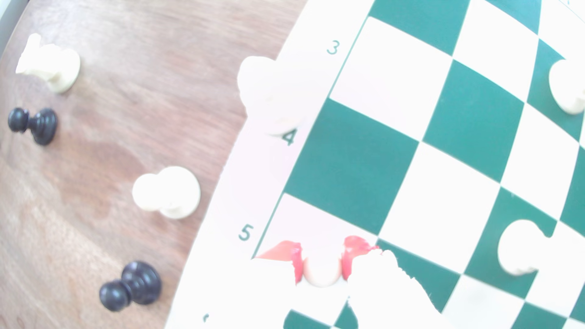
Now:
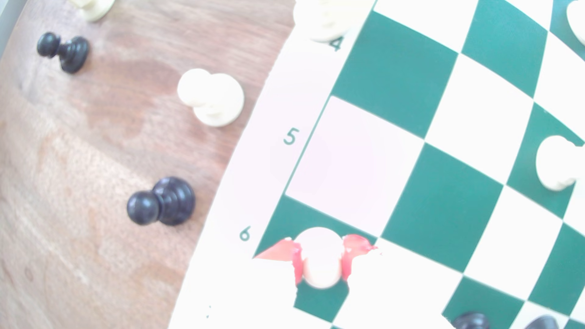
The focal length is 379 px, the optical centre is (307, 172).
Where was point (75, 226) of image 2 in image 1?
[58, 291]
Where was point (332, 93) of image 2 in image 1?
[284, 190]
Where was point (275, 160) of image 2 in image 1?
[231, 254]
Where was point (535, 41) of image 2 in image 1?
[508, 117]
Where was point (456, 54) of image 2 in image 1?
[416, 143]
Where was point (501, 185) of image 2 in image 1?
[458, 275]
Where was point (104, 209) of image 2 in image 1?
[82, 280]
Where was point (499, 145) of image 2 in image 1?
[457, 235]
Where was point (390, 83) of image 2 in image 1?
[344, 178]
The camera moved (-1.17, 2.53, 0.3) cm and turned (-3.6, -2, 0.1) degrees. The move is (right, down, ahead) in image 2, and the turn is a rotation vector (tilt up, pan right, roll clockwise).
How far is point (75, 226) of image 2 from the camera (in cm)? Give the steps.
Same point in image 1: (58, 291)
Lens distortion: too large to triangulate
Estimated depth ≈ 14.0 cm
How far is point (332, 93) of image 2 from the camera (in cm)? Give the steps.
Same point in image 1: (284, 190)
Lens distortion: small
Corrected for the turn = (284, 190) rotated by (3.6, 2, -0.1) degrees = (297, 166)
Parallax in y = 166 − 93 = 73 px
Pixels from centre = 166 − 172 = -6 px
Depth = (focal length × move down − pixels from centre × move ahead) / parallax = (379 × 2.53 − (-6) × 0.3) / 73 = (958.87 − (-1.8)) / 73 = 960.67 / 73 = 13.2 cm
